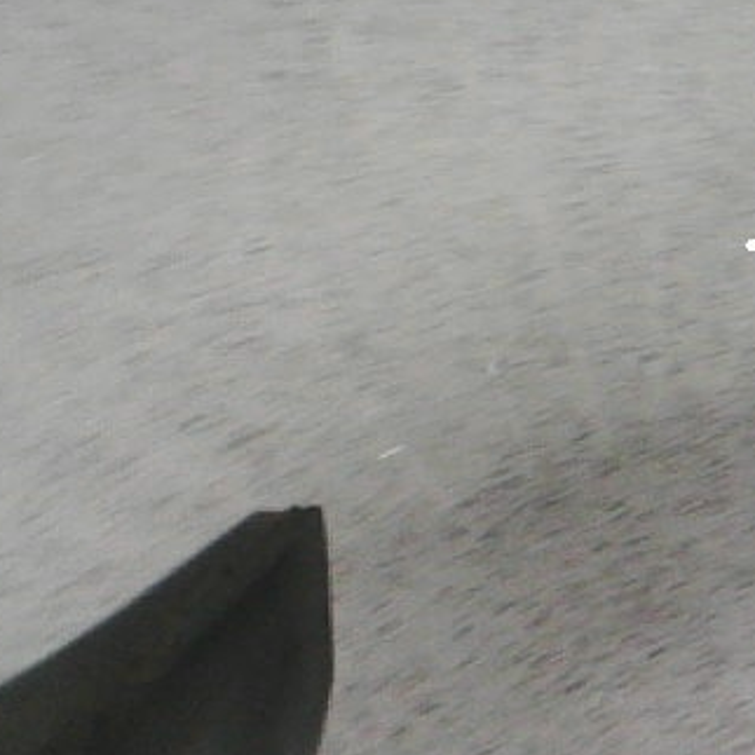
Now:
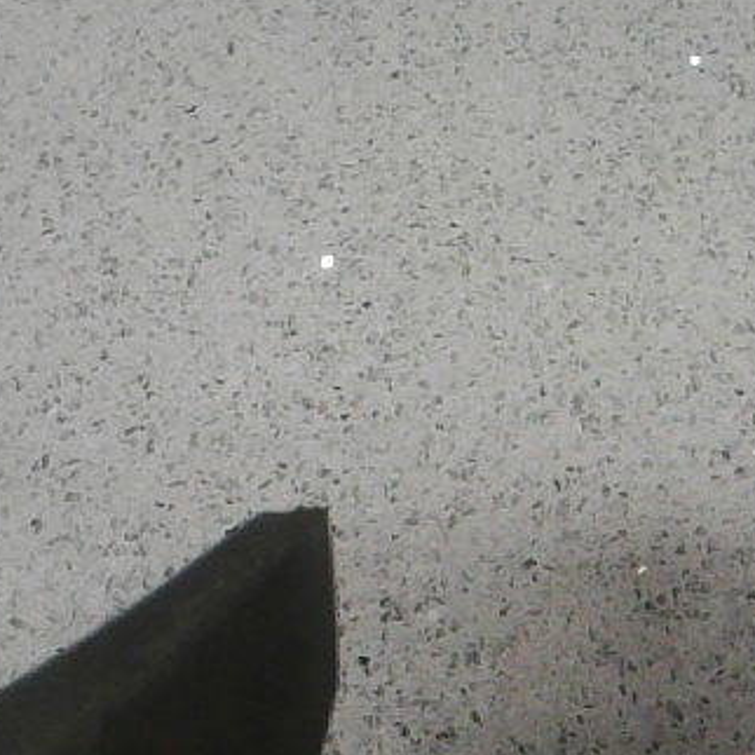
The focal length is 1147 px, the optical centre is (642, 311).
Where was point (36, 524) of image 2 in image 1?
out of view
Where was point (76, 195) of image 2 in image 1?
out of view
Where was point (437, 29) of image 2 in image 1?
out of view
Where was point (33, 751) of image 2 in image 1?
on the gripper
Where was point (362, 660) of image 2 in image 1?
out of view
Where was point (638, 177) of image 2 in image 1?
out of view
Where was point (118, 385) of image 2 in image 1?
out of view
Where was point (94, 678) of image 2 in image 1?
on the gripper
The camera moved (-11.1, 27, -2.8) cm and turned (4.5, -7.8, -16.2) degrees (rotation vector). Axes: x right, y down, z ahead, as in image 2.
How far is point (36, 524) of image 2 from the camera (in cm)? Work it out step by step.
In image 1: out of view, so can't triangulate
Estimated depth: about 27.8 cm
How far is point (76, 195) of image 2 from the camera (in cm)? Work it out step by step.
In image 1: out of view, so can't triangulate
Estimated depth: about 31.3 cm
